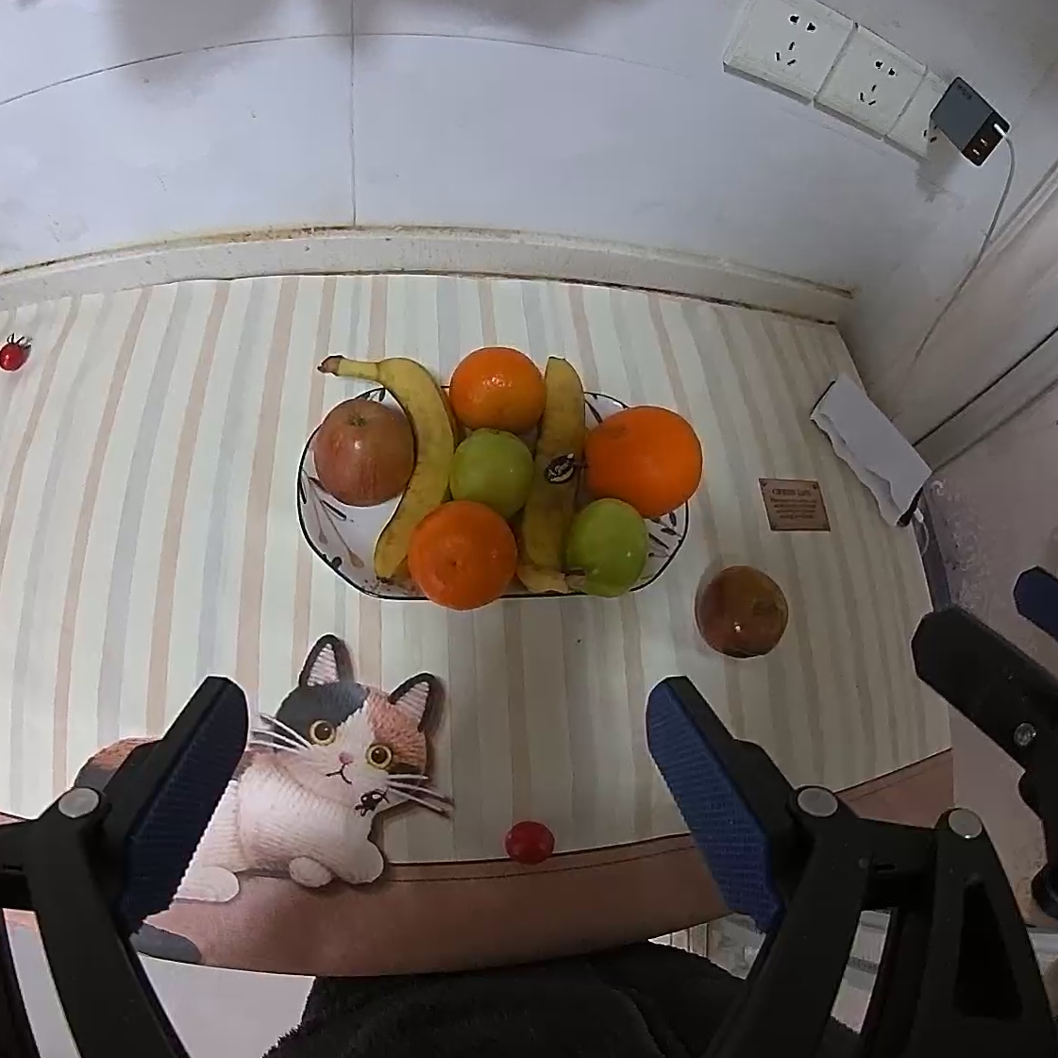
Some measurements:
Query: Find the true width of the red apple located at <361, 450>. Report lengths in millimeters. Answer in JSON.
Result: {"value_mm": 65}
Query: How far away does the lone brownish-red apple located at <741, 611> sit from the point where this was shot (millimeters)? Answer in JSON.
Result: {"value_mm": 352}
Query: What's the spatial distance between the small cherry tomato located at <529, 843> and the red apple located at <361, 450> (millimeters)? Answer in JSON.
Result: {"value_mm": 263}
